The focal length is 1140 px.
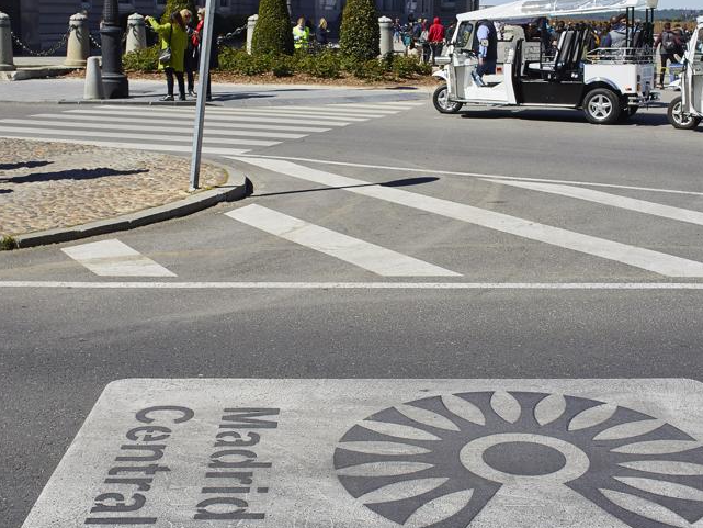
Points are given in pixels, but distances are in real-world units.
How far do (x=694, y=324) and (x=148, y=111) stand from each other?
16532mm

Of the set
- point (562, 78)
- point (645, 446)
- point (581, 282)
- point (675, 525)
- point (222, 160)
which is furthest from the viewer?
point (562, 78)

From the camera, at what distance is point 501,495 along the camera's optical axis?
426 cm

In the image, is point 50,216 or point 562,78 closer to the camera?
point 50,216

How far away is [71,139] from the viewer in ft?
55.4

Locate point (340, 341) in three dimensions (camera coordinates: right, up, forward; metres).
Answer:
(-0.06, -0.43, 6.37)

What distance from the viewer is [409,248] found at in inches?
364

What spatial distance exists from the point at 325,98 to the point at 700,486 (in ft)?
73.5

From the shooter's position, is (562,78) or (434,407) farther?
(562,78)

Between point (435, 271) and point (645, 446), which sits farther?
point (435, 271)

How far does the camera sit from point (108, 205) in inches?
419

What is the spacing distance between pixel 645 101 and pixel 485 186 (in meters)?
9.32

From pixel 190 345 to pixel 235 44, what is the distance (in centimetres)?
5062

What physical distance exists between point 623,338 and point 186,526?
3.26 meters

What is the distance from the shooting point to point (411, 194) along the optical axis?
12.1 metres

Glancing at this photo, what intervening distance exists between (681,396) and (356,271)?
3419 mm

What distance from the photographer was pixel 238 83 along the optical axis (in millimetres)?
30960

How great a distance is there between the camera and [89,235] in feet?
31.5

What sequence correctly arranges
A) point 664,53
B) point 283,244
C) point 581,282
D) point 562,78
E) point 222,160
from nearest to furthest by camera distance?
point 581,282 < point 283,244 < point 222,160 < point 562,78 < point 664,53

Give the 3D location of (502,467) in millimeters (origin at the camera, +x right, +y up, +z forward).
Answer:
(603, -807, 4532)

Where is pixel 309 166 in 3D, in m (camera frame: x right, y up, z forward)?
(-0.53, 1.24, 14.42)

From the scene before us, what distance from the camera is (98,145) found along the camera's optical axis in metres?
15.5

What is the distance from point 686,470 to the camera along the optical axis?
14.7 feet
